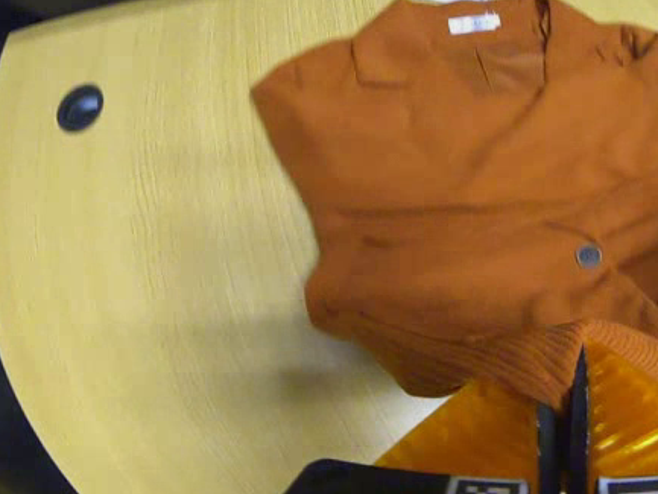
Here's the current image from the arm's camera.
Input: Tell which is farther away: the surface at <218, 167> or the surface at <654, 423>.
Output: the surface at <218, 167>
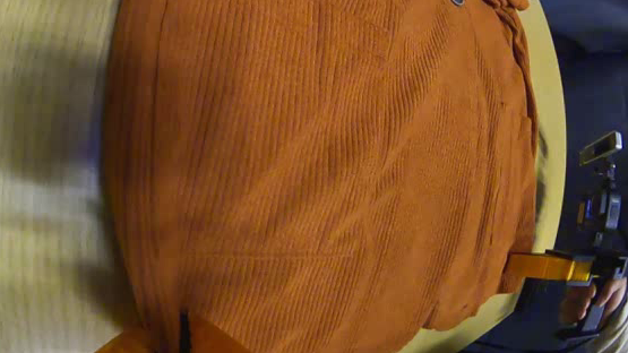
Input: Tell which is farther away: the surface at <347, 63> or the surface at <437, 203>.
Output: the surface at <437, 203>
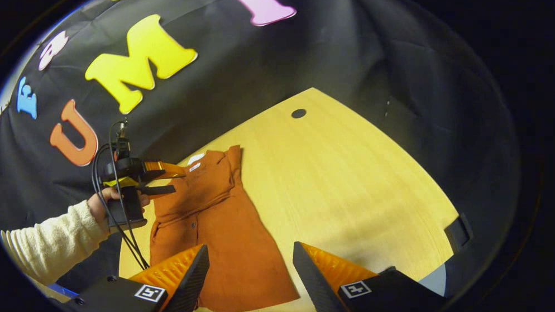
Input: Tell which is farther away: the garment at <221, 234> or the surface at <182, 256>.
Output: the garment at <221, 234>
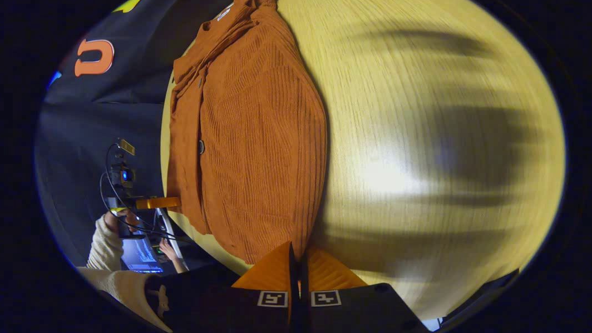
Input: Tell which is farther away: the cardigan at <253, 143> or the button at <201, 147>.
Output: the button
